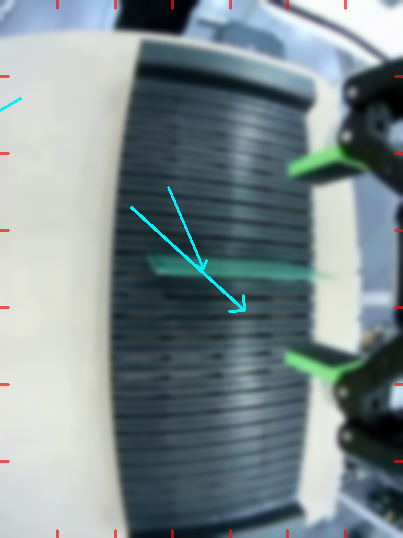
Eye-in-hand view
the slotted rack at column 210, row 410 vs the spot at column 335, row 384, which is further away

slotted rack at column 210, row 410

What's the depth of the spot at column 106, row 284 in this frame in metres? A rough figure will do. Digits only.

0.24

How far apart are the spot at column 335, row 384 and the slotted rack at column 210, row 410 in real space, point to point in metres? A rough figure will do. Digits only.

0.17

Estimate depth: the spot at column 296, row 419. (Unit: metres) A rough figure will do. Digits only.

0.25

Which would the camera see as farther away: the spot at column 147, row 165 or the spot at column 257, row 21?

spot at column 257, row 21

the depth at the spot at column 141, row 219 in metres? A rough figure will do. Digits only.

0.23

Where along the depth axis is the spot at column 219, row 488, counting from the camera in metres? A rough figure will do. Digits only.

0.23

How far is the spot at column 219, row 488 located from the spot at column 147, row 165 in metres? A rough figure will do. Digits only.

0.29

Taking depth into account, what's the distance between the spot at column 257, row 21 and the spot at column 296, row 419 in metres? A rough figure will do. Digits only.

2.00

